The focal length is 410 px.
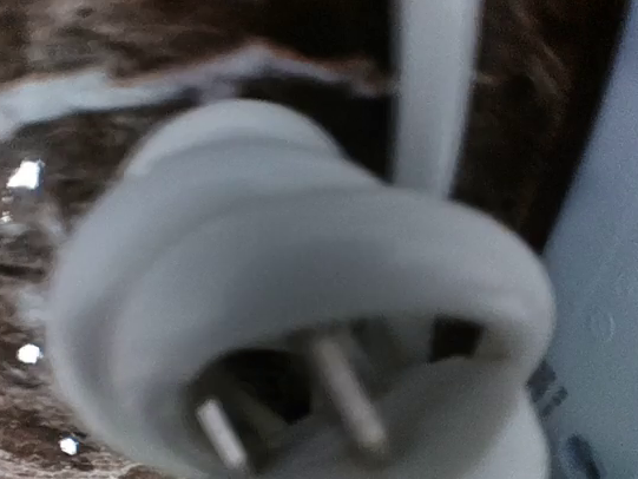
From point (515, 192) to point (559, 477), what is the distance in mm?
70

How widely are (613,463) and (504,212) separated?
0.058 m

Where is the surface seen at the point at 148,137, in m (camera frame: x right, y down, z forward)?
(-0.019, -0.012, 0.043)

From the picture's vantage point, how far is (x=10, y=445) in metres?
0.069

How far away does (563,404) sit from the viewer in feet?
0.248

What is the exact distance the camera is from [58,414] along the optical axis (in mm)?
67

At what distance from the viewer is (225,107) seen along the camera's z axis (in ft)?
0.140

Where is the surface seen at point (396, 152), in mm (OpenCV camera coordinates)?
(8, -9, 43)

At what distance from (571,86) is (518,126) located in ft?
0.042

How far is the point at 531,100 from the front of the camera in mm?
54

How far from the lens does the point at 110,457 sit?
0.081 m

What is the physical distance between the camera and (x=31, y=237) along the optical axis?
4.5 cm

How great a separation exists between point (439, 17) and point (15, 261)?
0.195 ft

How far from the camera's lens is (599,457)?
0.063 m

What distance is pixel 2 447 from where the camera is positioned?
0.227 feet

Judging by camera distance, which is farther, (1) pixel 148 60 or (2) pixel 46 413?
(2) pixel 46 413

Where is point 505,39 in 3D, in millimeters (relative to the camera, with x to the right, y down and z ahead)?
(25, -27, 47)

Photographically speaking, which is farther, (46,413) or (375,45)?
(46,413)

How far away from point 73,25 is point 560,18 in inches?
2.48

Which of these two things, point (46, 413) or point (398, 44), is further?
point (46, 413)
